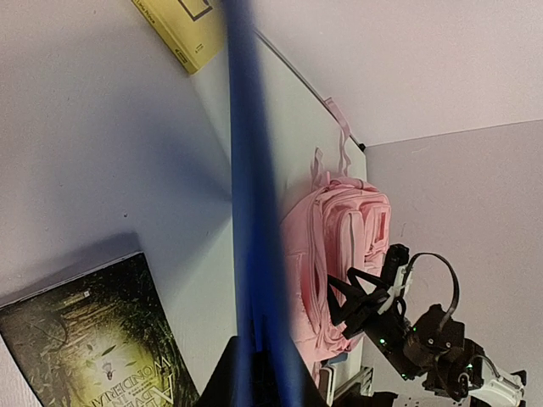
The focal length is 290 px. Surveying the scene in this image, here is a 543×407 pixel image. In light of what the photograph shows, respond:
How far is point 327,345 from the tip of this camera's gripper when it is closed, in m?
0.431

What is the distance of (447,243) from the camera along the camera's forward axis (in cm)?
73.4

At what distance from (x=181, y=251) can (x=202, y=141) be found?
0.136m

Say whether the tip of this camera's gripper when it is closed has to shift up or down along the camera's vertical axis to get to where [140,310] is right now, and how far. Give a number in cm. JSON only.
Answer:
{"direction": "down", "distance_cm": 5.3}

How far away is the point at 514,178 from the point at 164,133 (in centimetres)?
92.8

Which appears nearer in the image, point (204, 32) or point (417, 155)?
point (204, 32)

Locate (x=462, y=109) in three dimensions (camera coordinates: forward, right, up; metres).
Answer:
(0.668, 0.569, 0.254)

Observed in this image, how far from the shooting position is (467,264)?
0.684 metres

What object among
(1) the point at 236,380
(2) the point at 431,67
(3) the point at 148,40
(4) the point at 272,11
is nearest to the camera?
(1) the point at 236,380

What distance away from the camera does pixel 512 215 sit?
62.8 centimetres

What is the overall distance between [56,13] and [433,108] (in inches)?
33.27

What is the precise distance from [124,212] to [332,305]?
12.45 inches

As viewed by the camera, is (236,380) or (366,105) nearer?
(236,380)

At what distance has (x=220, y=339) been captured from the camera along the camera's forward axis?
0.327m

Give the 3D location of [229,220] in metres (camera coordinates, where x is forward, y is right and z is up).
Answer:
(0.368, -0.045, -0.029)

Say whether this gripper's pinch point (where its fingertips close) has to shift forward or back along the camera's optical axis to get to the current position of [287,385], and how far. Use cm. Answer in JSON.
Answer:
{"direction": "back", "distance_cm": 3.0}

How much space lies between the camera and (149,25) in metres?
0.286

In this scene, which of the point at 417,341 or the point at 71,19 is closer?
the point at 71,19

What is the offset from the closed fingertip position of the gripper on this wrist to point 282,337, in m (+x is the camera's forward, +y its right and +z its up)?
(-0.010, 0.005, 0.008)

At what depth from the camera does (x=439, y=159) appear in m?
0.804

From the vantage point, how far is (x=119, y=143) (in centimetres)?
25.2

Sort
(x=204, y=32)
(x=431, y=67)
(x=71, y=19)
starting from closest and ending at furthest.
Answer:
(x=71, y=19)
(x=204, y=32)
(x=431, y=67)

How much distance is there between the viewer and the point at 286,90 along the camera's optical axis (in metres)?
0.534

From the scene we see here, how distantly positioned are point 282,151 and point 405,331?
0.349m

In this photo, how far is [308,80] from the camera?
2.164 feet

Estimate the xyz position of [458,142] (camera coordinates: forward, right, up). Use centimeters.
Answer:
(77.5, 62.6, 18.1)

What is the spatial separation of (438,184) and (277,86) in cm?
61.3
